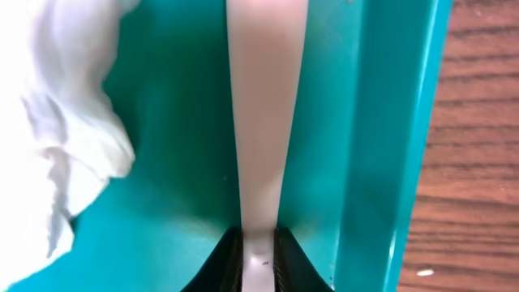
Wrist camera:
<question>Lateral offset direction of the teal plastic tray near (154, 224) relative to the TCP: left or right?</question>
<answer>Left</answer>
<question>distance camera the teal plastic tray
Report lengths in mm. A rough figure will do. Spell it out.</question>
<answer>Ninety-five millimetres</answer>
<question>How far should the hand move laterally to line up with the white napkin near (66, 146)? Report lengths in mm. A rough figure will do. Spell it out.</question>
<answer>Left: fifty-three millimetres</answer>
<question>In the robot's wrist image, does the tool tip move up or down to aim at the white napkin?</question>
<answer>Up</answer>
